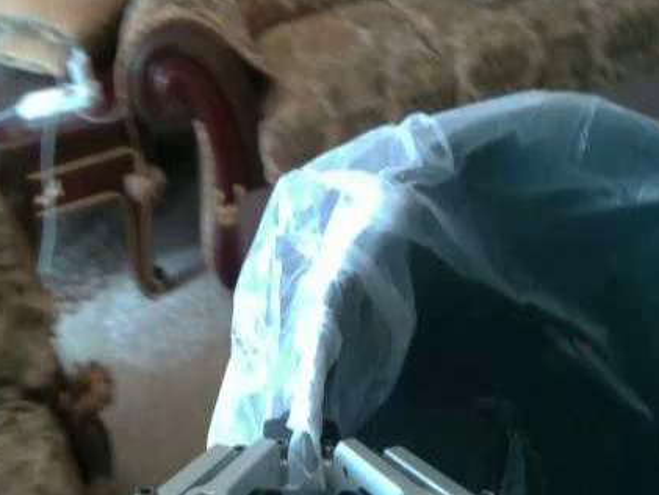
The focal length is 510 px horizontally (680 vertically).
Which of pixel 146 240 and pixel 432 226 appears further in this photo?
pixel 146 240

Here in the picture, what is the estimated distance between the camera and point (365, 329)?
18.6 cm

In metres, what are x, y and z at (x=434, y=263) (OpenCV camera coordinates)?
(0.041, 0.005, 0.205)

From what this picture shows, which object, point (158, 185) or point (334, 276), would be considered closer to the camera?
point (334, 276)

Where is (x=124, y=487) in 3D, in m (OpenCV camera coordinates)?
(-0.490, 0.430, 1.142)

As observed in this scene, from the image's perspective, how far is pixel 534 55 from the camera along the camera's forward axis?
1.398m

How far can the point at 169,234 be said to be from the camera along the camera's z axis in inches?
70.47

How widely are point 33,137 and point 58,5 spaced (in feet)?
1.158

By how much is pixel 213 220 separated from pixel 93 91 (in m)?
0.419

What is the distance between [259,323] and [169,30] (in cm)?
112.3

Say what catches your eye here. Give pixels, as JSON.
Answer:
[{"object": "trash bin", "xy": [579, 353]}]

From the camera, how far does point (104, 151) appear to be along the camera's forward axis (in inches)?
51.96

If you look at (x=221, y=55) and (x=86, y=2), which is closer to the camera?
(x=221, y=55)

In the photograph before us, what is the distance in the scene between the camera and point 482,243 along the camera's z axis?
216 millimetres

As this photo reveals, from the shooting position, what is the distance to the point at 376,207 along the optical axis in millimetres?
187

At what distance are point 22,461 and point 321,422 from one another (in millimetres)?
694

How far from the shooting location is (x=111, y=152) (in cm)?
132.6

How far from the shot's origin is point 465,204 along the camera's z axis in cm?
20.7
